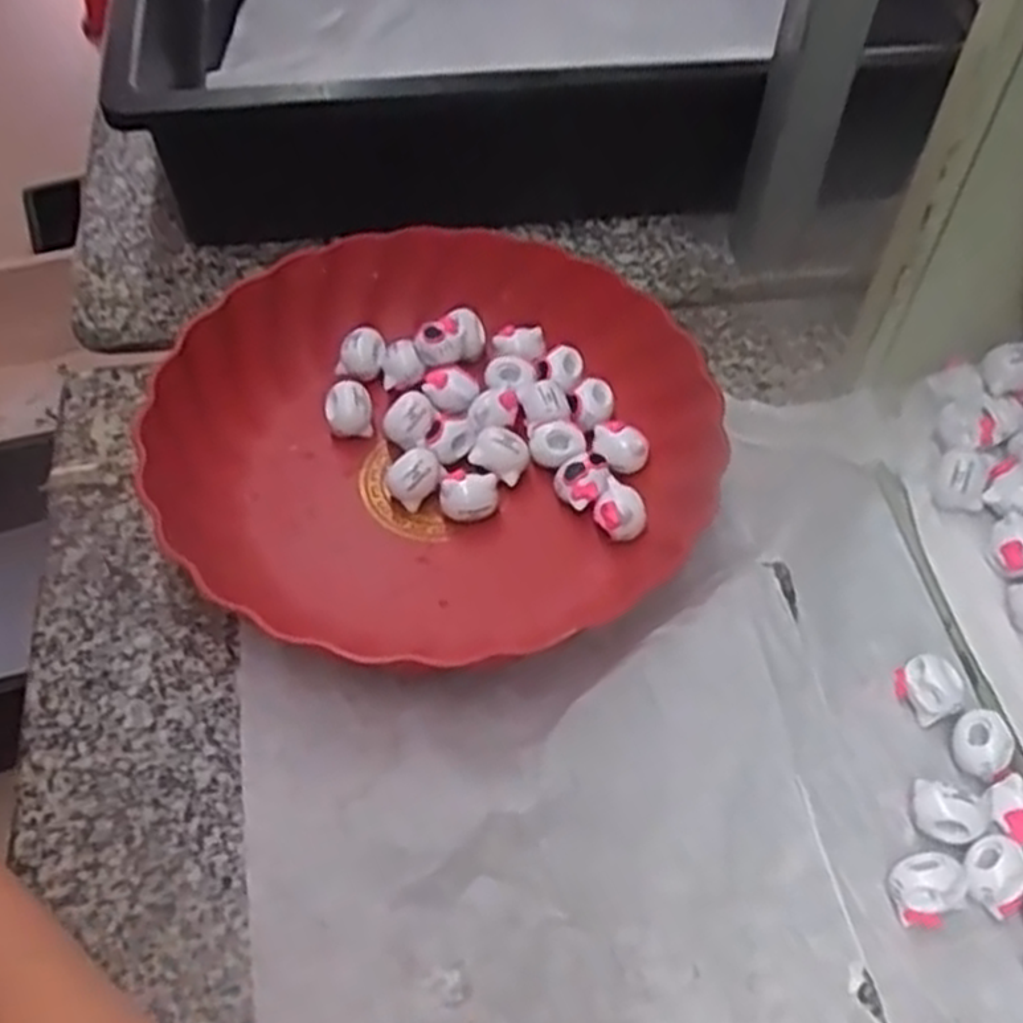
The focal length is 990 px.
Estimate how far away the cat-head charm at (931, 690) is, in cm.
39.7
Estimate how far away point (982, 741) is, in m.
0.373
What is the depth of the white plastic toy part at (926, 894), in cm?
35.2
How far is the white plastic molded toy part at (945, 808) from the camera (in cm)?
36.7
